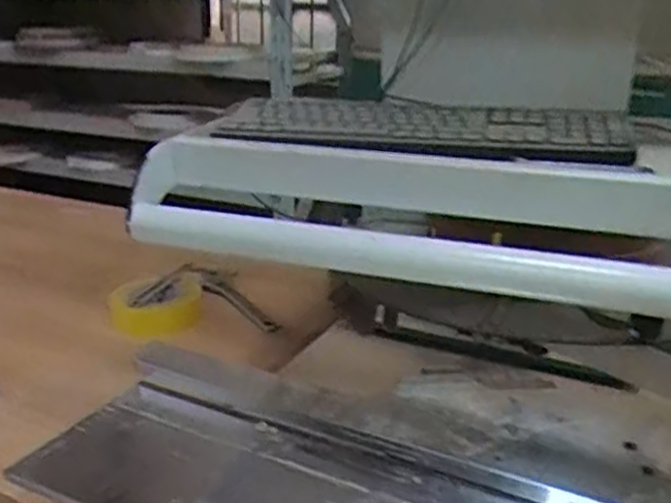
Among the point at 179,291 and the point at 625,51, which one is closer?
the point at 625,51

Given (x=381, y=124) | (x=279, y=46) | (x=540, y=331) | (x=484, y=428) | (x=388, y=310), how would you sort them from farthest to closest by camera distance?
(x=279, y=46)
(x=388, y=310)
(x=540, y=331)
(x=381, y=124)
(x=484, y=428)

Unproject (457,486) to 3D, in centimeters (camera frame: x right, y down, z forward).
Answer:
(10.7, 20.6, 63.4)

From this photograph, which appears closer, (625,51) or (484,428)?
(484,428)

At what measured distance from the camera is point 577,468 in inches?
24.95

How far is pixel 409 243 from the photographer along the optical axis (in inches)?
24.49

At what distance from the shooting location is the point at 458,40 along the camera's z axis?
2.705 feet

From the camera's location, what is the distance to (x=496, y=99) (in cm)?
86.8

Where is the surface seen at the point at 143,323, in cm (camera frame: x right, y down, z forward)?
(-30.7, 11.5, 115.9)

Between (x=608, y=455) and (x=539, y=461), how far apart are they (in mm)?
62

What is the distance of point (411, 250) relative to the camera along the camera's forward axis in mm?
623

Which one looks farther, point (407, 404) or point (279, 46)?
point (279, 46)

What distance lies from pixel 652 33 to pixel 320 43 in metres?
1.15

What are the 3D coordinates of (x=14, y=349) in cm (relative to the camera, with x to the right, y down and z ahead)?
(-47.4, 14.5, 107.1)

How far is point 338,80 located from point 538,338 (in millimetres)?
1949

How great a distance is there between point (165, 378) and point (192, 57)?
217.9 centimetres

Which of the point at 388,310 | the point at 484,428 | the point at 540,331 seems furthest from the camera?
the point at 388,310

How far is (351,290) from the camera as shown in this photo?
3.887 ft

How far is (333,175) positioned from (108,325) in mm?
561

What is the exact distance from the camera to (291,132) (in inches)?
28.65

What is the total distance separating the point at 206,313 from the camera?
1.19 metres

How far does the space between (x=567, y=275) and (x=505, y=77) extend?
1.159 ft

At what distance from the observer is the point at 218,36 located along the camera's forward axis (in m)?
2.77
